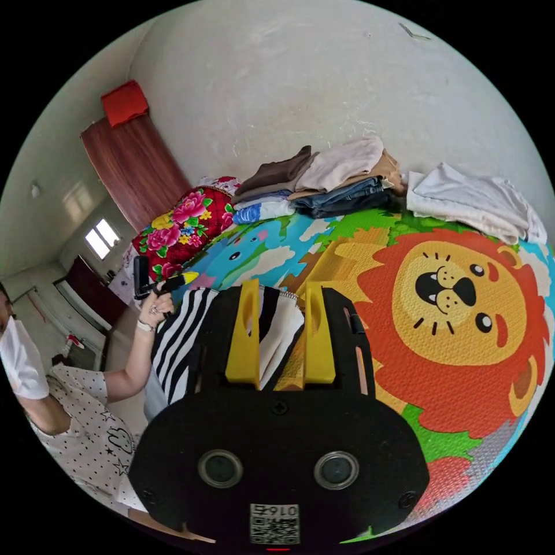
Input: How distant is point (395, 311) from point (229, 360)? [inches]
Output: Roughly 10.0 inches.
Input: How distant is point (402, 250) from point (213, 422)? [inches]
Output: Roughly 15.6 inches.
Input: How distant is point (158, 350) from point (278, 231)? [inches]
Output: Roughly 24.2 inches.
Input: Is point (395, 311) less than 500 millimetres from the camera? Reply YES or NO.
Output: YES.
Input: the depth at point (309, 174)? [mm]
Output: Roughly 553 millimetres.
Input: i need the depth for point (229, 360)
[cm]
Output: Roughly 6.5 centimetres.
